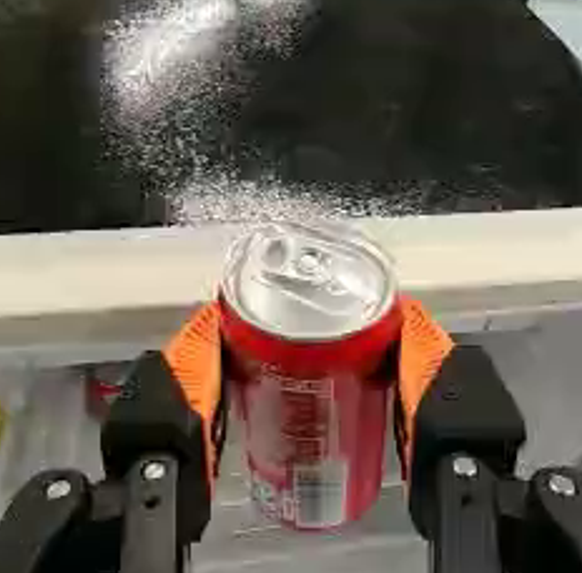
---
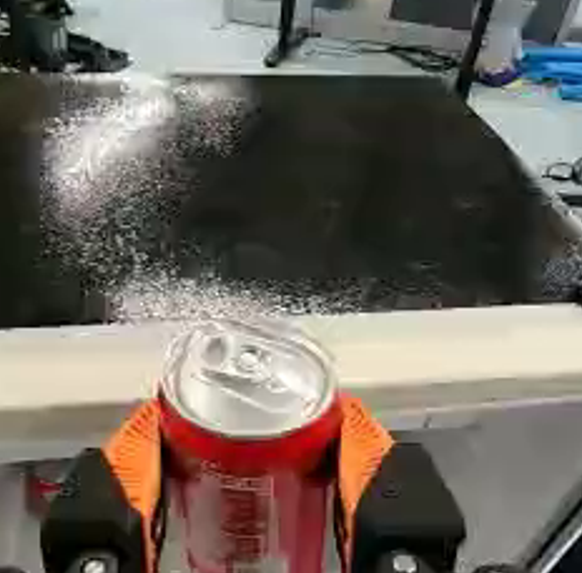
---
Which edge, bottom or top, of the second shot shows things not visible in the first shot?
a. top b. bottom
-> a. top
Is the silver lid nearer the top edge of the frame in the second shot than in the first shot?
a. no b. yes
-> a. no
